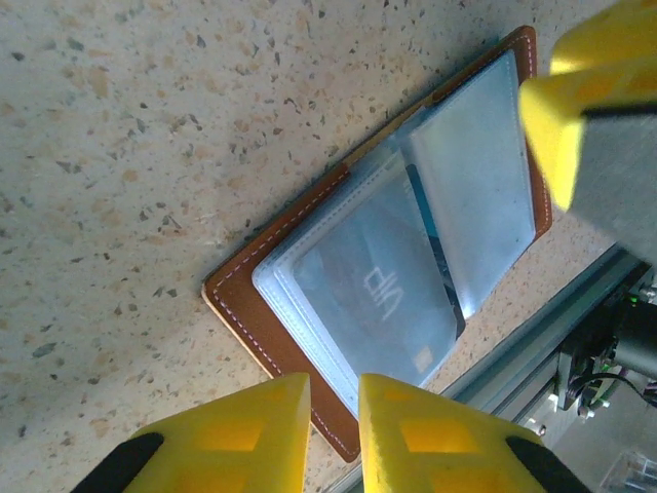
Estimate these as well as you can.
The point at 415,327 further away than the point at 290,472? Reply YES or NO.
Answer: YES
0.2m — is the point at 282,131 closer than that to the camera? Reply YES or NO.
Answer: YES
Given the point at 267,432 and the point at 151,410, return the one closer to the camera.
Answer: point at 267,432
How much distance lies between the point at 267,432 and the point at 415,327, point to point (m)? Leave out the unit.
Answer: 0.094
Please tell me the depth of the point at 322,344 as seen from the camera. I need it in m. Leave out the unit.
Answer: 0.124
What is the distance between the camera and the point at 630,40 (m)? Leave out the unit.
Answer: 0.118
